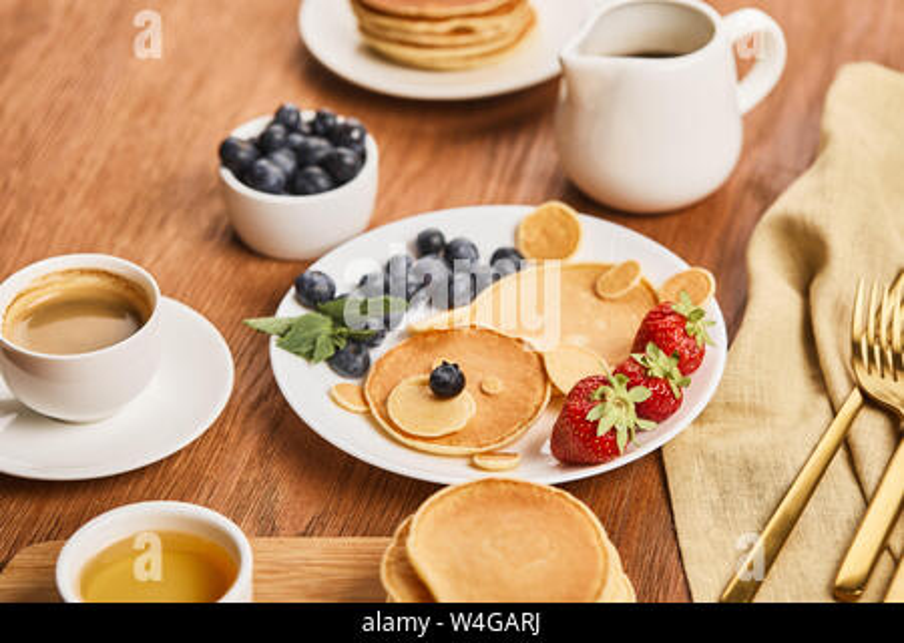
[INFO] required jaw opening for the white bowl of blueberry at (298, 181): 7.9 cm
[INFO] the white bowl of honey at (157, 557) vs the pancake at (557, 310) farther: The pancake
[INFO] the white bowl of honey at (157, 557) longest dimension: 7.6 cm
